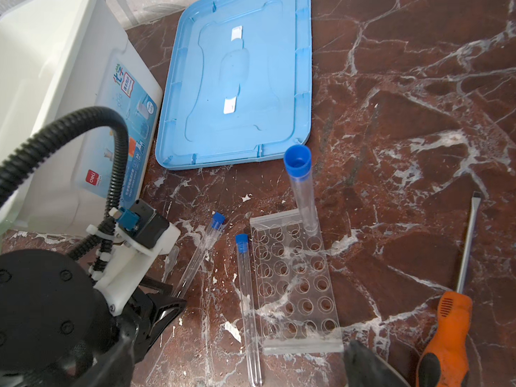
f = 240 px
Query: Suppose a straight sweep across the picture passes the lid @ <236, 109> and then the orange-handled screwdriver @ <443, 363>. Does it end on the left or right side?
Result: Right.
Query: Would moving the gripper leftward in the image take it from the lid @ <236, 109> toward the orange-handled screwdriver @ <443, 363>?
Result: No.
Query: A robot ignoring depth compares the image sizes of the orange-handled screwdriver @ <443, 363> and the lid @ <236, 109>. Would it overestimate or underestimate the true size of the lid @ <236, 109> relative to the orange-handled screwdriver @ <443, 363>?
Result: Underestimate.
Query: If you pan a magnifier downward starting at the photo's top edge, which of the tube @ <241, 239> or the lid @ <236, 109> does it pass over first?
Result: The lid.
